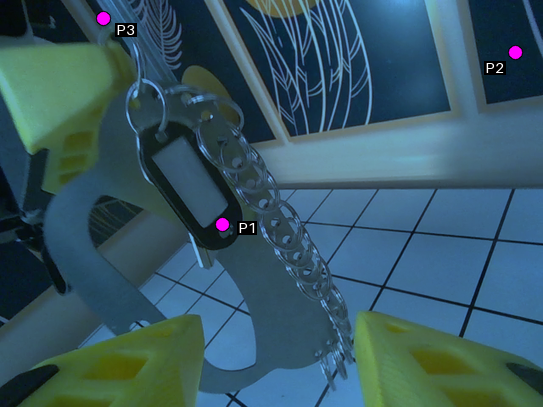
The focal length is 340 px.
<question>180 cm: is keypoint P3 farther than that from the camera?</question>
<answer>No</answer>
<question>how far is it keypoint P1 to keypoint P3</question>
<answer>About 79.5 cm apart.</answer>
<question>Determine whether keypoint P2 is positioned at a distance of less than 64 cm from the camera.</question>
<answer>Yes</answer>
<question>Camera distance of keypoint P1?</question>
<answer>That's 11.8 cm.</answer>
